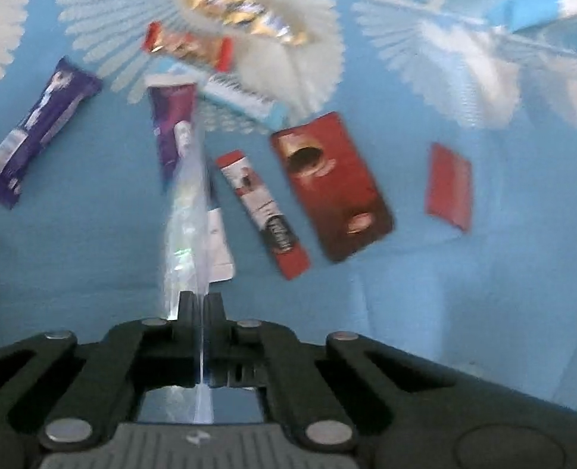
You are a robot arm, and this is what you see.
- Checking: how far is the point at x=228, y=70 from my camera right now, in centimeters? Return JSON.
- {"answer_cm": 34.7}
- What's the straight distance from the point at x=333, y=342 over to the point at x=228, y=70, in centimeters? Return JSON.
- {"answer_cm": 30.2}
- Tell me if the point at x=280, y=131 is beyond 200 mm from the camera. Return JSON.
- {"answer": true}
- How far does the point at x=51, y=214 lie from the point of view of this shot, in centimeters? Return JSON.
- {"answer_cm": 26.4}
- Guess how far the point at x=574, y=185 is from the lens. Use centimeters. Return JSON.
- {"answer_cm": 53.3}
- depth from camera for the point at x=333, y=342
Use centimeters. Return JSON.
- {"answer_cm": 9.6}
